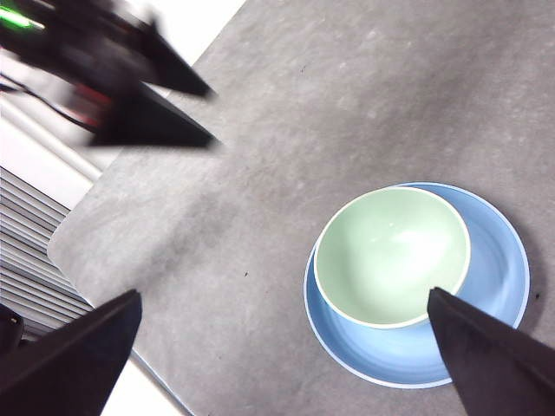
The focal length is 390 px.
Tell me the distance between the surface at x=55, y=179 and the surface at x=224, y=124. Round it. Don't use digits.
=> Thirty-eight inches.
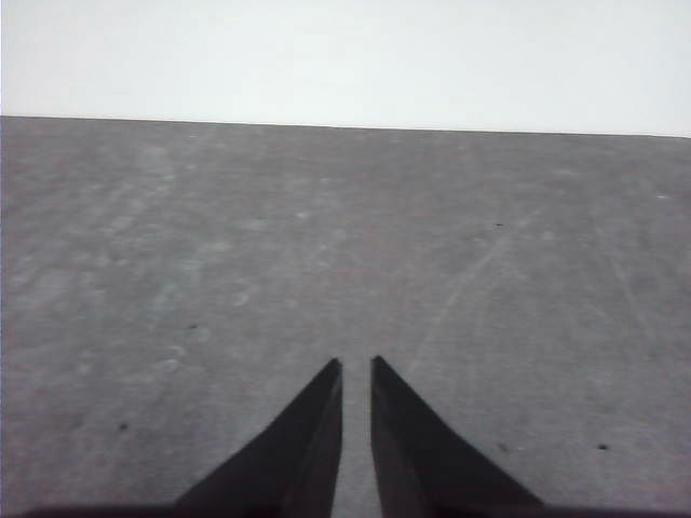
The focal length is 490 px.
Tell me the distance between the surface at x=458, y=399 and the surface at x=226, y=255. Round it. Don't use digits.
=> Nine inches.
